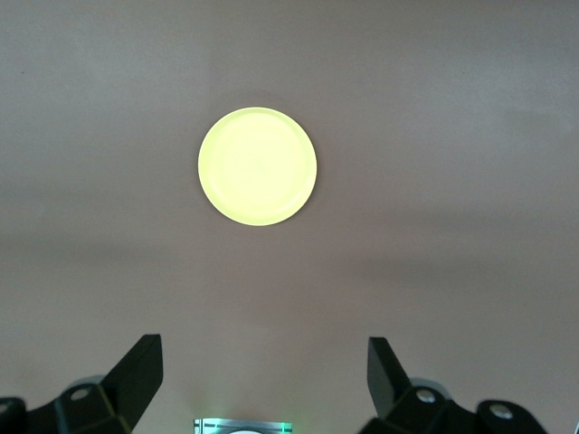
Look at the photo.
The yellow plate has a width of 185 millimetres.
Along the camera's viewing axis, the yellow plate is 559 millimetres out.
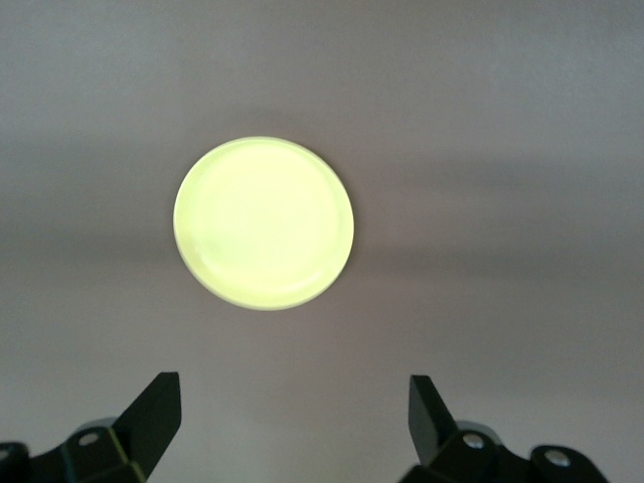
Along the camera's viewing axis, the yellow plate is 408 millimetres out.
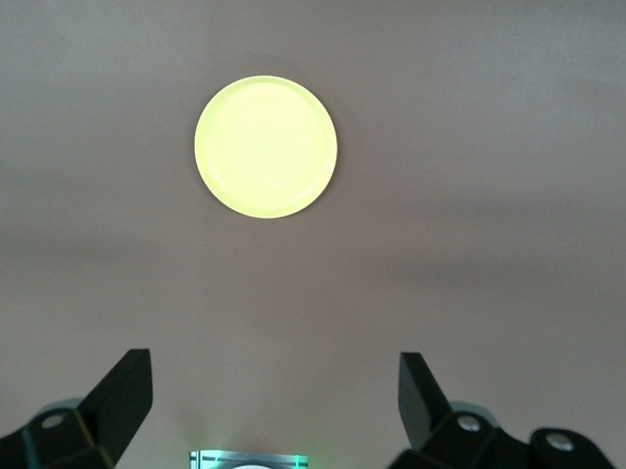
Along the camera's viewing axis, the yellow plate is 557 millimetres out.
